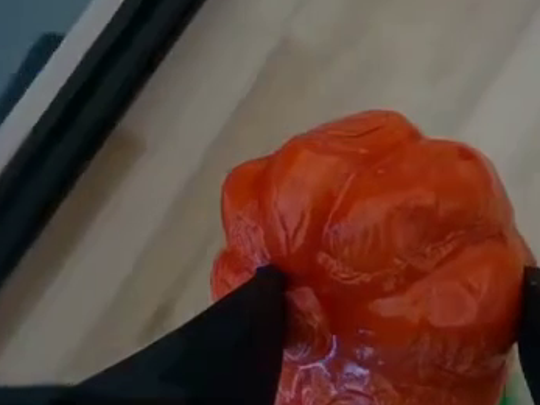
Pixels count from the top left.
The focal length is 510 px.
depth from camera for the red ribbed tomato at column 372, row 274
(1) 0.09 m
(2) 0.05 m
1
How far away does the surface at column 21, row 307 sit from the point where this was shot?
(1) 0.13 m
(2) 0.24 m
2
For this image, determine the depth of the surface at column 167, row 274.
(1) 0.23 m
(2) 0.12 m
1
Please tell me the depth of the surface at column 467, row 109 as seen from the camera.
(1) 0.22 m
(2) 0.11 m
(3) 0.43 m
1
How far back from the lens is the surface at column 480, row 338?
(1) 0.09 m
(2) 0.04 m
1
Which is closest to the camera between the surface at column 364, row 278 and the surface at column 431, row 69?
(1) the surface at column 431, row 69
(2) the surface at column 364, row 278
2
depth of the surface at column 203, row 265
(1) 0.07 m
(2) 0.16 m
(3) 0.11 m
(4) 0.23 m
4
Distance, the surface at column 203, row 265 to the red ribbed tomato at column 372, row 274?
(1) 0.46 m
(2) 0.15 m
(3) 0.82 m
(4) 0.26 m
2
